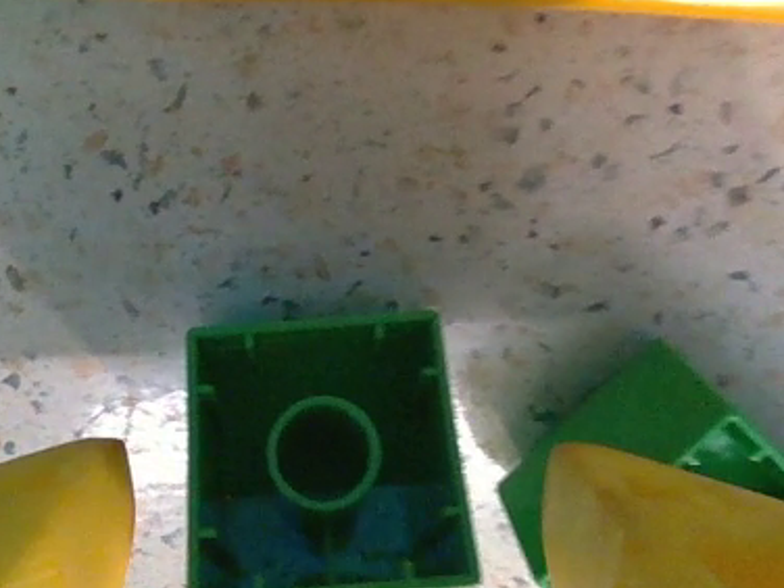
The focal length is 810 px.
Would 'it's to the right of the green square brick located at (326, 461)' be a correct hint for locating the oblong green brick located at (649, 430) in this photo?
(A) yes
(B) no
A
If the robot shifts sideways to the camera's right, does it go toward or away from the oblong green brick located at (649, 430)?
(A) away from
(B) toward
B
